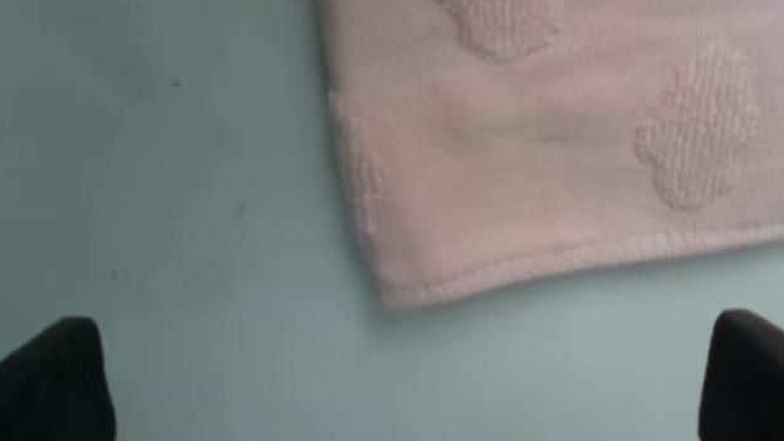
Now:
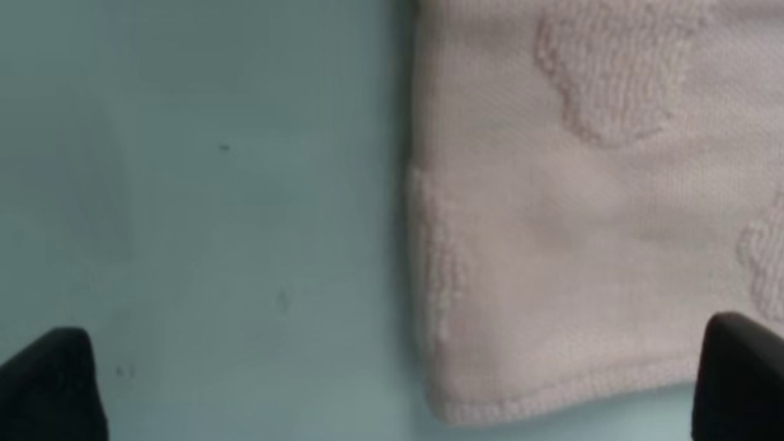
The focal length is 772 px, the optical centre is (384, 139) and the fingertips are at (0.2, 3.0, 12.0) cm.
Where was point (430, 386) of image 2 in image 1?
[371, 277]
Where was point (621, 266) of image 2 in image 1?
[528, 166]
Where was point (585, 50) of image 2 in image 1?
out of view
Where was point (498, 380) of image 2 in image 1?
[423, 267]
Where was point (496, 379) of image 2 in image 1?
[420, 266]
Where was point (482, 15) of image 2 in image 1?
out of view
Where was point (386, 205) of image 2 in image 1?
[315, 125]
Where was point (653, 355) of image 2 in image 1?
[566, 242]
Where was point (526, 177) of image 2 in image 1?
[430, 93]
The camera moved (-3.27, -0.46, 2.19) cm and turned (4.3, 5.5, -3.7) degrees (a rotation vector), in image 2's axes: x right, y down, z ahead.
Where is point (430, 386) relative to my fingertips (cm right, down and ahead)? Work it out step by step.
In image 1: (371, 277)
Lens distortion: small
With the camera's turn undone = (371, 277) rotated by (-4.3, -5.5, 3.7) degrees = (285, 335)
Parallax in x = 285 - 430 = -145 px
Pixels from centre = 285 - 384 = -99 px
Depth = (focal length * move right - pixels from centre * move ahead) / parallax = (772 * (-3.27) - (-99) * 2.19) / (-145) = (-2524.44 - (-216.81)) / (-145) = -2307.63 / (-145) = 15.9 cm
Right of the camera = (x - centre x) * depth / focal length = (430 - 384) * 15.9 / 772 = 0.9 cm
Down from the camera = (y - centre y) * depth / focal length = (386 - 139) * 15.9 / 772 = 5.1 cm
From the fingertips = (right, down, depth) - fingertips = (0.9, 5.1, 15.9) - (0.2, 3.0, 12.0) = (0.7, 2.1, 3.9) cm
Between the fingers? no
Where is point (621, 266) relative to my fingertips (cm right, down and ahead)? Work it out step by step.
In image 1: (528, 166)
Lens distortion: small
With the camera's turn undone = (528, 166) rotated by (-4.3, -5.5, 3.7) degrees = (449, 230)
Parallax in x = 449 - 621 = -172 px
Pixels from centre = 449 - 384 = 65 px
Depth = (focal length * move right - pixels from centre * move ahead) / parallax = (772 * (-3.27) - 65 * 2.19) / (-172) = (-2524.44 - 142.35) / (-172) = -2666.79 / (-172) = 15.5 cm
Right of the camera = (x - centre x) * depth / focal length = (621 - 384) * 15.5 / 772 = 4.8 cm
Down from the camera = (y - centre y) * depth / focal length = (266 - 139) * 15.5 / 772 = 2.5 cm
From the fingertips = (right, down, depth) - fingertips = (4.8, 2.5, 15.5) - (0.2, 3.0, 12.0) = (4.6, -0.5, 3.5) cm
Between the fingers? no
